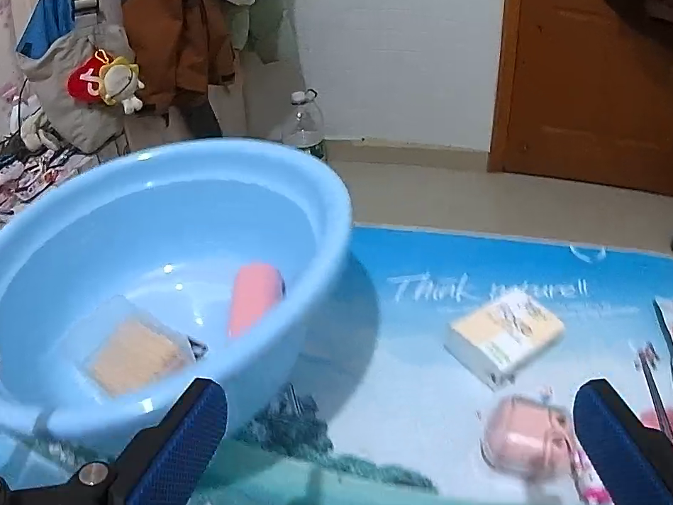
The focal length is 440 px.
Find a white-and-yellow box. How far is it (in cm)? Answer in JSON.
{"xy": [502, 334], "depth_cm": 25.1}
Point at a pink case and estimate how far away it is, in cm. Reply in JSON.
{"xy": [527, 440], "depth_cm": 19.1}
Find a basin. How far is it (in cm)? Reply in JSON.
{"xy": [45, 238], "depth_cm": 23.6}
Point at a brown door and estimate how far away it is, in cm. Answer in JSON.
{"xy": [569, 35], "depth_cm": 127.2}
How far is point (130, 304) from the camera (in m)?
0.283
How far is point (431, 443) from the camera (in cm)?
21.5
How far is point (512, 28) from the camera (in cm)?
129.7
